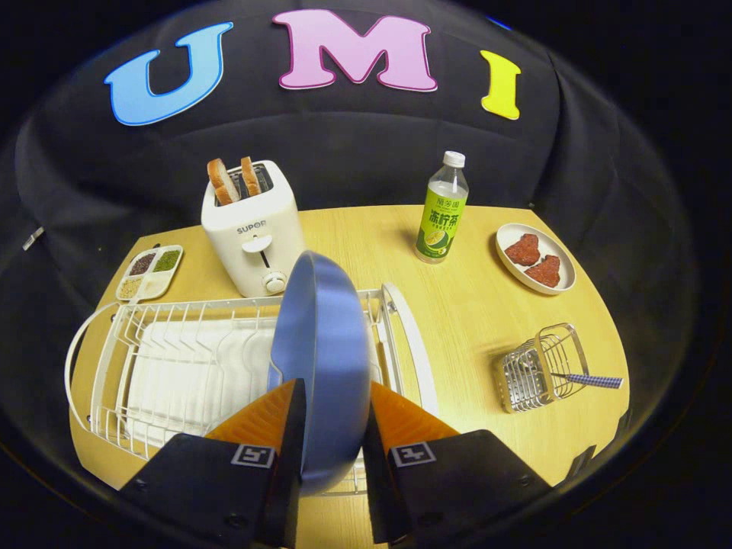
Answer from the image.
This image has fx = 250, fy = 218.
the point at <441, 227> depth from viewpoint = 37 centimetres.
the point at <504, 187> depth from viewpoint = 69 centimetres.
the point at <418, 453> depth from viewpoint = 6 centimetres.
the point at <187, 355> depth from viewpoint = 26 centimetres.
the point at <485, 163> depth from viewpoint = 60 centimetres.
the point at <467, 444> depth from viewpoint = 6 centimetres.
